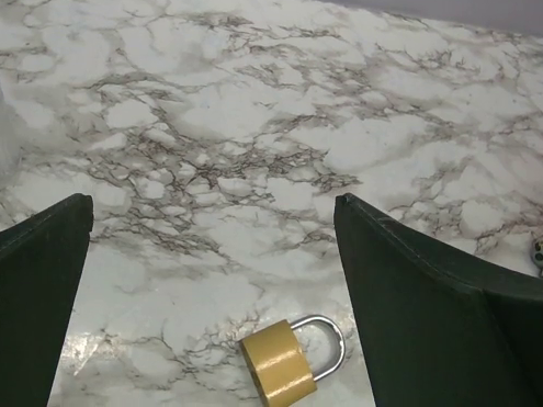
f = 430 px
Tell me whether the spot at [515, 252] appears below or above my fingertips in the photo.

below

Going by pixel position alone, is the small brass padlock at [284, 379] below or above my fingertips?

below

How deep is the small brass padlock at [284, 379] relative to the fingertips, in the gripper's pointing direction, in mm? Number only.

5

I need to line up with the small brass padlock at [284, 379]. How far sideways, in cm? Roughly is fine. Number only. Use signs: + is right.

6

